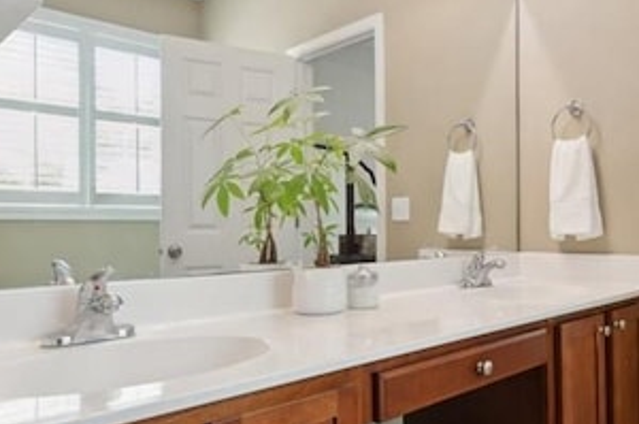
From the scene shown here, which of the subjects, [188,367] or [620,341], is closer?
[188,367]

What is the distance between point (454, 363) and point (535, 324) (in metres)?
0.30

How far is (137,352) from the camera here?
1.22 metres

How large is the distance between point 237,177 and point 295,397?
2.37ft

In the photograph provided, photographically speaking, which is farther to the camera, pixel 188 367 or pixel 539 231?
pixel 539 231

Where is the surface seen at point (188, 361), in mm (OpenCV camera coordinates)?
(-244, 297, 1228)

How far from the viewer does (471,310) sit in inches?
57.4

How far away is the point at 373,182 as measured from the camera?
6.05ft

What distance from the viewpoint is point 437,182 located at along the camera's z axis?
199 centimetres

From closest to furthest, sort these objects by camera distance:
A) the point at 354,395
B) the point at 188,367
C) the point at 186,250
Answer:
the point at 354,395 < the point at 188,367 < the point at 186,250

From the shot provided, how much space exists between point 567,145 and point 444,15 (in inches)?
24.7

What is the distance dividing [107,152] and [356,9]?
884 millimetres

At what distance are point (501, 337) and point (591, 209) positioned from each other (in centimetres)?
82

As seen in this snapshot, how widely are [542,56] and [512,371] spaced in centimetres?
132

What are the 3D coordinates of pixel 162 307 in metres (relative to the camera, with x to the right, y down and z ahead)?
(-0.33, 0.21, 1.38)

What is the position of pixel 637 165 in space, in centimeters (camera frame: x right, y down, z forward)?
(105, -16, 179)

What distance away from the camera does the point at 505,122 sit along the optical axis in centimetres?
216

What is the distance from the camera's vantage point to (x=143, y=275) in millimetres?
1400

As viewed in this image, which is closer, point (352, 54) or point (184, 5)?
point (184, 5)

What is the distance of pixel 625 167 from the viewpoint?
1.83m

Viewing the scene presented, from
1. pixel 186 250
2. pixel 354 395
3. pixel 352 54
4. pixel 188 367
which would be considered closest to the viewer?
pixel 354 395

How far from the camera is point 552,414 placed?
1354mm

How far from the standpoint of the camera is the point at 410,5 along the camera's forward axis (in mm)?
1972
